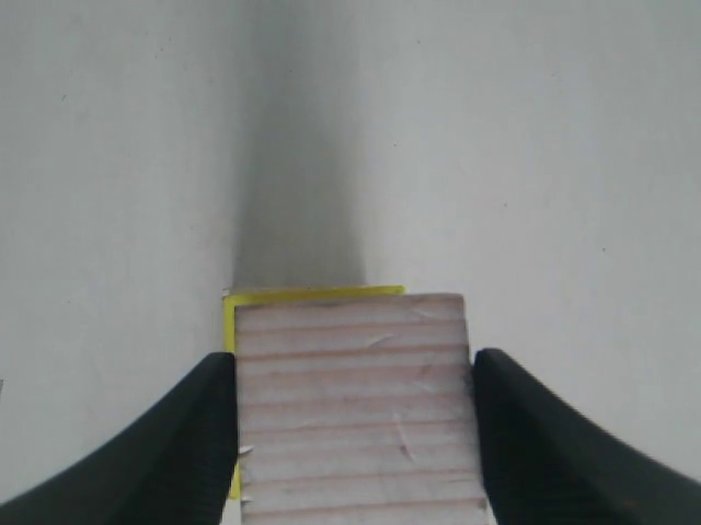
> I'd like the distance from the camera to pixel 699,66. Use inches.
15.0
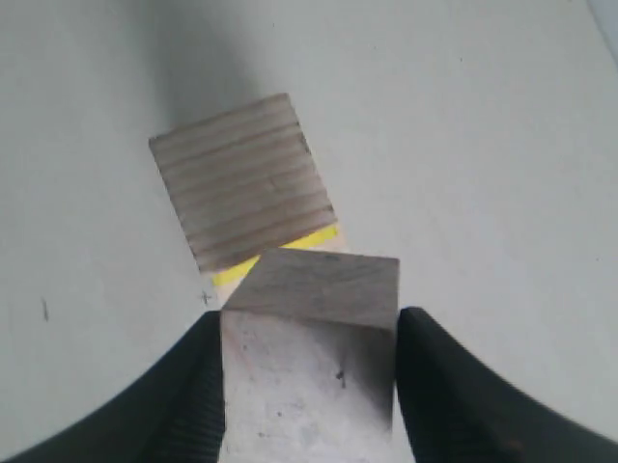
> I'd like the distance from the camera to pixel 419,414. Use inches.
4.0
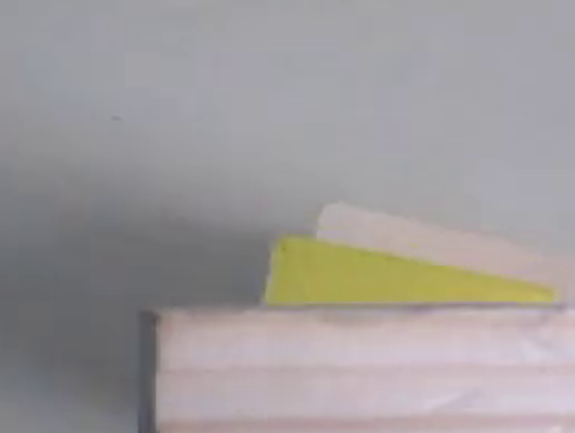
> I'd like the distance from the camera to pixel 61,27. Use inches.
16.2
